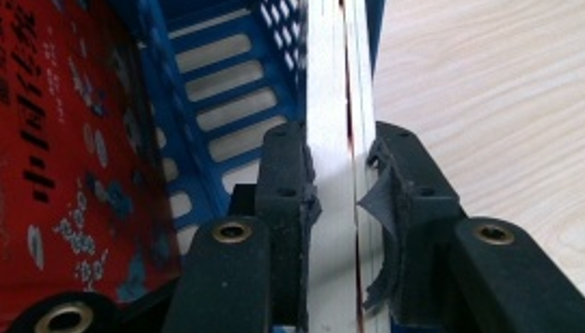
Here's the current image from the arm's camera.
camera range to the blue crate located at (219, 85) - 334 millimetres
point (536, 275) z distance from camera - 63 millimetres
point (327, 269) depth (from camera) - 91 millimetres
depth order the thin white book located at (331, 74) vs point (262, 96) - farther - Point (262, 96)
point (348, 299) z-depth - 88 millimetres
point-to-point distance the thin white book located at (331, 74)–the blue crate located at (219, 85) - 224 millimetres
